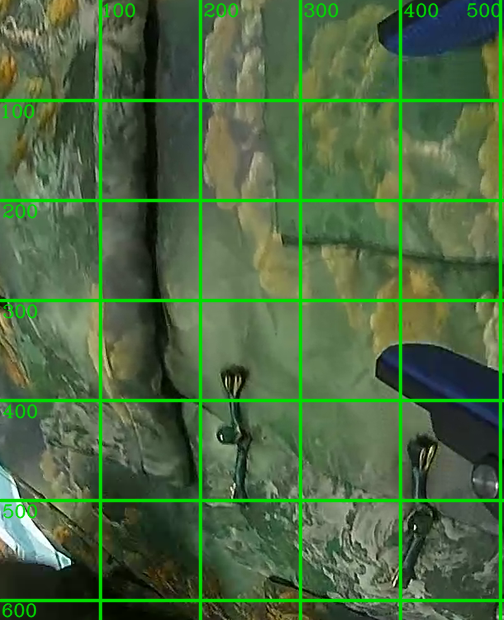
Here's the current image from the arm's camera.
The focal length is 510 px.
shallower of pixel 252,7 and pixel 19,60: pixel 252,7
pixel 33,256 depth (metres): 0.285
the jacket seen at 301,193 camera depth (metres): 0.172
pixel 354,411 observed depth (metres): 0.186
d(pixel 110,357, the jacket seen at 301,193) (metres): 0.142
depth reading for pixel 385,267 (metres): 0.164
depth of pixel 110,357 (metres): 0.260
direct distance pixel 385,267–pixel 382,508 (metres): 0.101
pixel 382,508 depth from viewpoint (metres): 0.194
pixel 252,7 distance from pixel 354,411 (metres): 0.153
